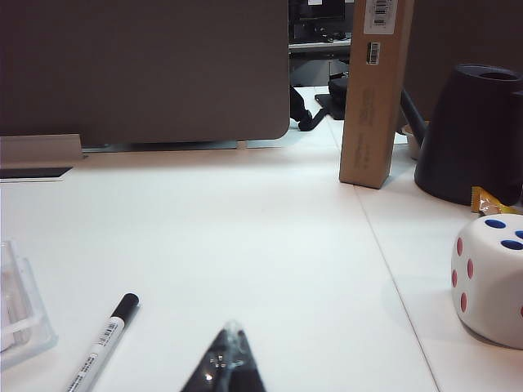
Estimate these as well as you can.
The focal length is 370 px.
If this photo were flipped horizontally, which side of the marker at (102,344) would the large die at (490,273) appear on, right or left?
left
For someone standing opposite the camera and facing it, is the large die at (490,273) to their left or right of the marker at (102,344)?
left
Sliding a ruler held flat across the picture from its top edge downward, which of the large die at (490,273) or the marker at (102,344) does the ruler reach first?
the large die
